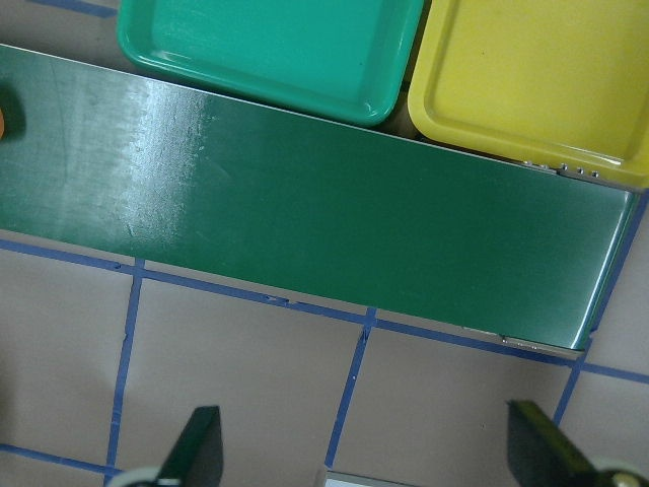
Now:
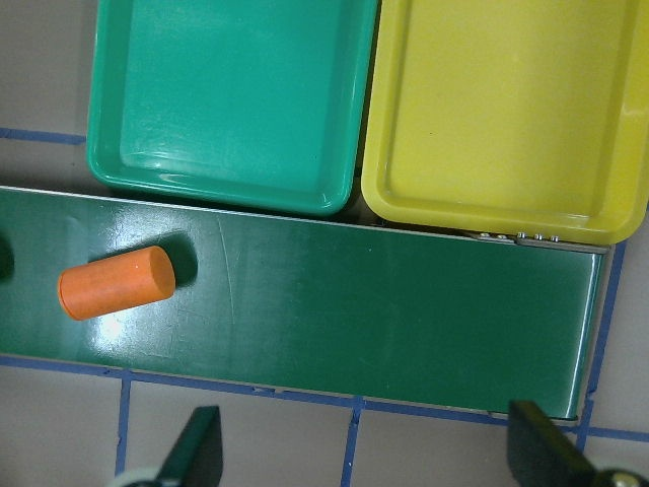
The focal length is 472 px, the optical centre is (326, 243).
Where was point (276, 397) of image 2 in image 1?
[289, 307]
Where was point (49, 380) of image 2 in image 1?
[55, 269]
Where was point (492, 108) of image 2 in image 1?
[547, 34]
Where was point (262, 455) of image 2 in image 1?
[269, 362]
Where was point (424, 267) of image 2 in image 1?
[464, 187]
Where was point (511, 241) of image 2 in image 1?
[553, 172]
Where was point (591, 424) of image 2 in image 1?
[587, 360]
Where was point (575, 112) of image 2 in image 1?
[628, 50]
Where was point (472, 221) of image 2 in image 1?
[512, 149]
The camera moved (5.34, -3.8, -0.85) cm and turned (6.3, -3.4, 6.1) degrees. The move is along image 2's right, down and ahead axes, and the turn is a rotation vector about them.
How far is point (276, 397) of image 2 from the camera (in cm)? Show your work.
Match in image 1: (289, 307)
Lens distortion: small
With the camera's turn undone = (289, 307) rotated by (-6.3, 3.4, -6.1) degrees = (326, 363)
Shift in x = 326 - 276 = 50 px
Pixels from centre = 326 - 326 = 0 px
Depth = (focal length * move right - pixels from centre * move ahead) / shift = (472 * 5.34 - 0 * (-0.85)) / 50 = (2520.48 - 0) / 50 = 2520.48 / 50 = 50.4 cm
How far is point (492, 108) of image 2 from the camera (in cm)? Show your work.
Match in image 1: (547, 34)
Lens distortion: small
With the camera's turn undone = (547, 34) rotated by (-6.3, 3.4, -6.1) degrees = (551, 66)
Shift in x = 551 - 492 = 59 px
Pixels from centre = 551 - 326 = 225 px
Depth = (focal length * move right - pixels from centre * move ahead) / shift = (472 * 5.34 - 225 * (-0.85)) / 59 = (2520.48 - (-191.25)) / 59 = 2711.73 / 59 = 46.0 cm
